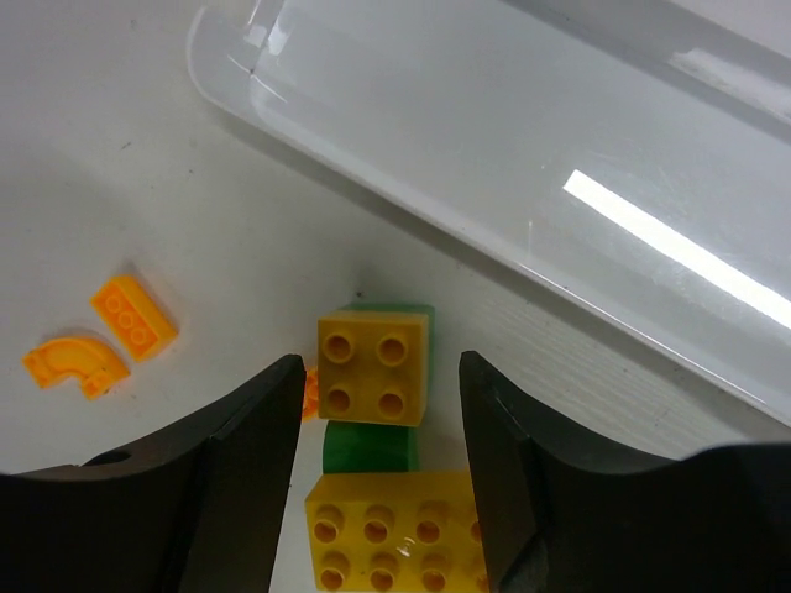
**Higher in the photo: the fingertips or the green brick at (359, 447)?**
The fingertips.

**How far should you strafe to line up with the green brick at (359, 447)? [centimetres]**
0.8 cm to the left.

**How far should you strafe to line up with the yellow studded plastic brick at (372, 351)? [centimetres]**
0.2 cm to the left.

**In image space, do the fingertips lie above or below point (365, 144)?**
Below.

